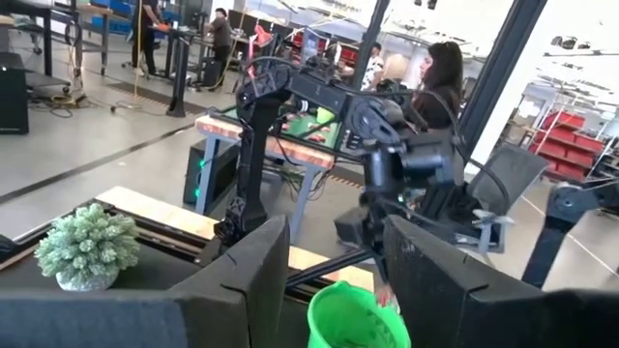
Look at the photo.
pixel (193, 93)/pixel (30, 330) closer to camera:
Pixel (30, 330).
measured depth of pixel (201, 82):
5.12 metres.
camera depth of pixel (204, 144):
2.33 metres.
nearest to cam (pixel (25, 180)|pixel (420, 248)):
Pixel (420, 248).
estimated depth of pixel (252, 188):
0.66 metres.
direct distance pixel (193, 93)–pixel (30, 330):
5.65 metres.
